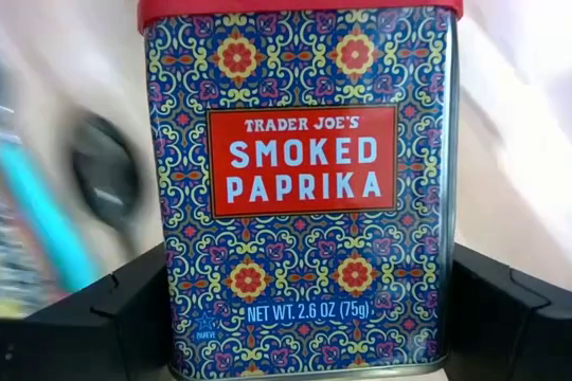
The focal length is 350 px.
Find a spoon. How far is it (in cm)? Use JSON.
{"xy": [103, 158], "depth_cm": 19.3}
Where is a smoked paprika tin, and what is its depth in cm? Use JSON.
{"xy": [303, 88], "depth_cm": 6.3}
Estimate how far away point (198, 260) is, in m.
0.07
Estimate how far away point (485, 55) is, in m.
0.22
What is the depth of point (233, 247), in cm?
6.6
